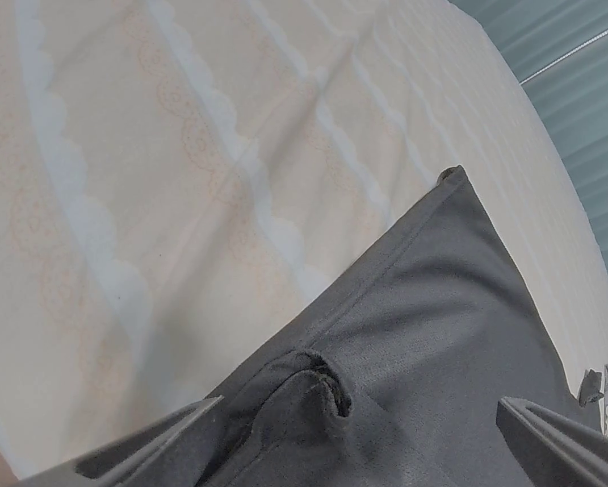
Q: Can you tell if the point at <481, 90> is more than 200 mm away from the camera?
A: Yes
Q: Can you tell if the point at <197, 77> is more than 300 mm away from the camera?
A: No
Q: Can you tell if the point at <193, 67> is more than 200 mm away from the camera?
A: No
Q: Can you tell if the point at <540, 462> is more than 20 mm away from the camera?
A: Yes
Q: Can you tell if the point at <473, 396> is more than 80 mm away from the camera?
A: Yes
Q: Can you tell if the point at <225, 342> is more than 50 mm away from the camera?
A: Yes
